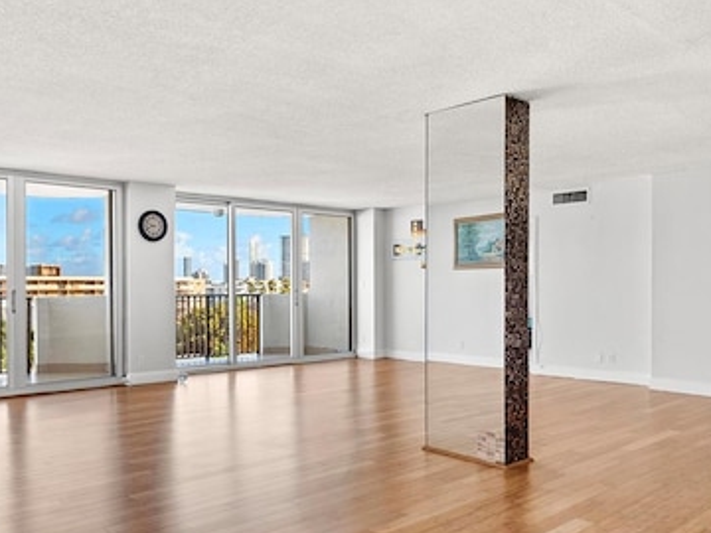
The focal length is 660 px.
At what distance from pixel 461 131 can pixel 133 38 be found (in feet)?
7.87

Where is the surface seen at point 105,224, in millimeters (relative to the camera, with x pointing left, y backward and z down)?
(3120, -7933, -525)

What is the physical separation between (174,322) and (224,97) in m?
4.64

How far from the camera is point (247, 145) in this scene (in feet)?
19.3

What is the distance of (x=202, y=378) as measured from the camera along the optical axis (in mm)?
8420

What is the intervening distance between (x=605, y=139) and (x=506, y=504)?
361 centimetres

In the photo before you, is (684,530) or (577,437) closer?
(684,530)

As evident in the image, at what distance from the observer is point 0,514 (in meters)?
3.21

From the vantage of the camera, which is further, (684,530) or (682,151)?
(682,151)

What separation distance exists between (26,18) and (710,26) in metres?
3.26

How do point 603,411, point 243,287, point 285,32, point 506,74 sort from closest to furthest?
point 285,32
point 506,74
point 603,411
point 243,287

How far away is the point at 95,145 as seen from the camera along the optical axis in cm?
577

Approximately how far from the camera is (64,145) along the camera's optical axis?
18.8 feet

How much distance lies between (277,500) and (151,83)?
261 centimetres

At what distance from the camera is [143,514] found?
10.8 ft

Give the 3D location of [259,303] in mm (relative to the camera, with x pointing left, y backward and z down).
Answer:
(1501, -10035, 572)

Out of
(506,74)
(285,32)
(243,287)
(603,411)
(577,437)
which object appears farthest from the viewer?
(243,287)

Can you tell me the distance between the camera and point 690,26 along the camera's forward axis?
3393 mm

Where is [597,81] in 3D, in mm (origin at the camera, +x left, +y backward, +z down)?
(-1474, -4281, -1135)

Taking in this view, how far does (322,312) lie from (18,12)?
8189 millimetres

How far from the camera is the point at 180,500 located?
352cm

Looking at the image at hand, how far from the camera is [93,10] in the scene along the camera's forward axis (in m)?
2.92
